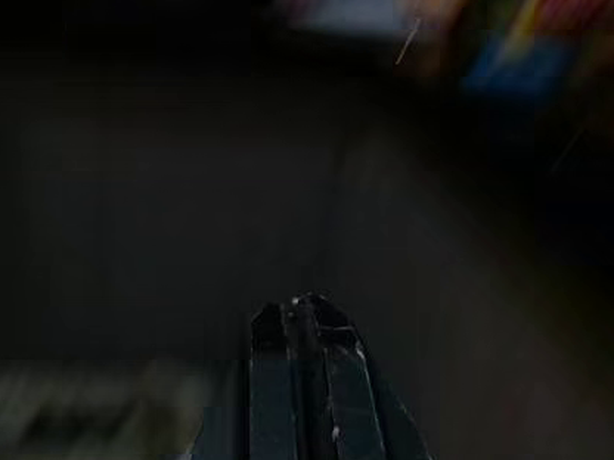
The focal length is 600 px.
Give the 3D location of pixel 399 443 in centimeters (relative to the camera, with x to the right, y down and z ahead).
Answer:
(1.1, 2.6, 7.6)

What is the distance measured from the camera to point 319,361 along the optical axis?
8.4 centimetres

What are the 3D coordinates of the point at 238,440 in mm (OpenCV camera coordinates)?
(-9, 27, 77)

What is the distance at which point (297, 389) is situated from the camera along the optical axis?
8.3cm

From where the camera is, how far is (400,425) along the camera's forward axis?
0.256 feet

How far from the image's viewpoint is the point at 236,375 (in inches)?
3.39

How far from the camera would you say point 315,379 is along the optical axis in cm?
8.2

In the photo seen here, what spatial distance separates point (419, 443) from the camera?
0.077m

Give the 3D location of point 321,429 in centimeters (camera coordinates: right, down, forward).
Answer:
(0.2, 2.5, 7.5)

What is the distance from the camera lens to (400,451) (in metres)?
0.075

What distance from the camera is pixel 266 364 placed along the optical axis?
85 mm

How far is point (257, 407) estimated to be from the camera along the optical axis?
80 millimetres
